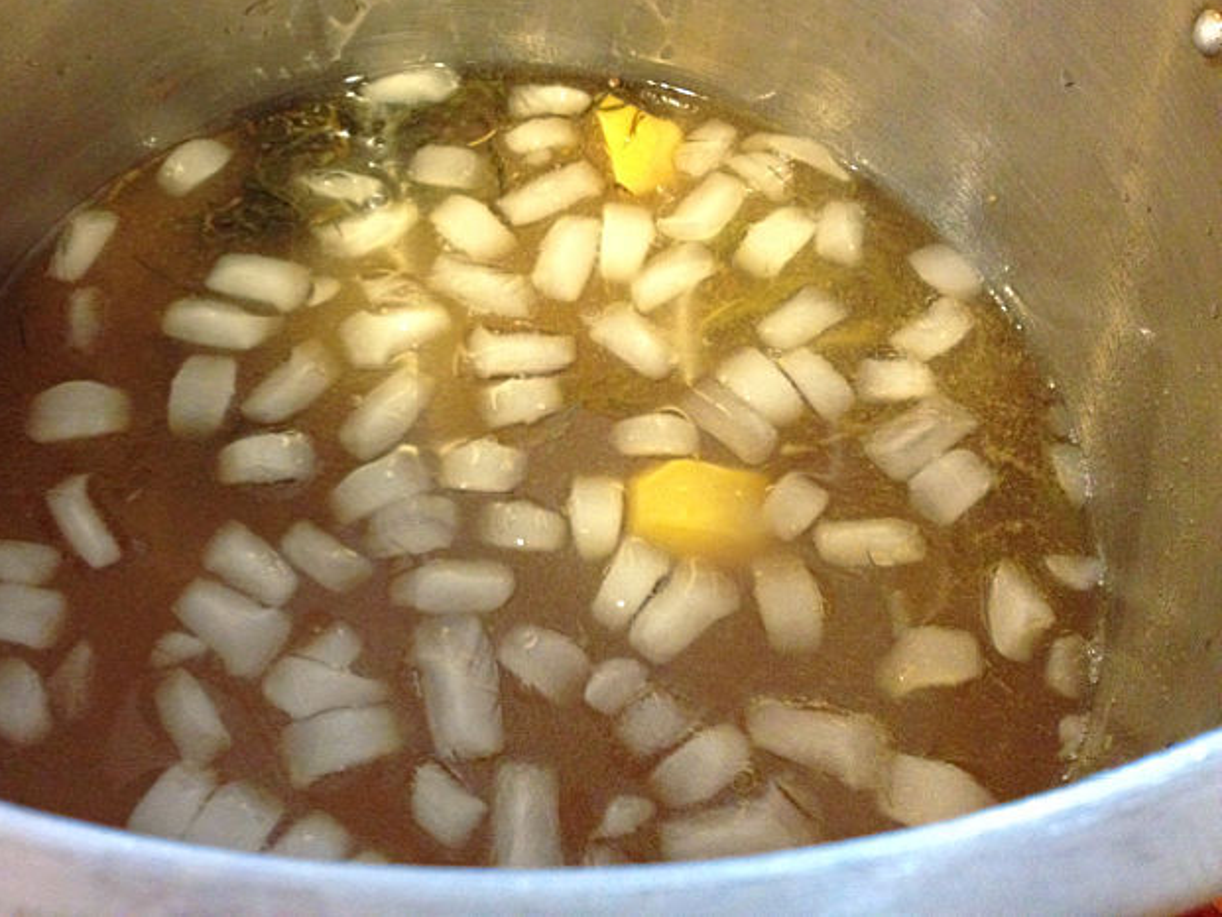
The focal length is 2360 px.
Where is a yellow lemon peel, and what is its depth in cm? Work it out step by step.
Location: (699, 510)
Edge pixels: (628, 498), (760, 520)
Size in pixels = √((760 - 628)² + (520 - 498)²) = 134 px
True size ≈ 3.8 cm
Depth = focal length · true size / size in pixels = 2360 · 3.8 / 134 = 66.9 cm
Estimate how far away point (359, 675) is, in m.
0.637
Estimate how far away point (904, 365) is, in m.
0.707
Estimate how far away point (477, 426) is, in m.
0.687
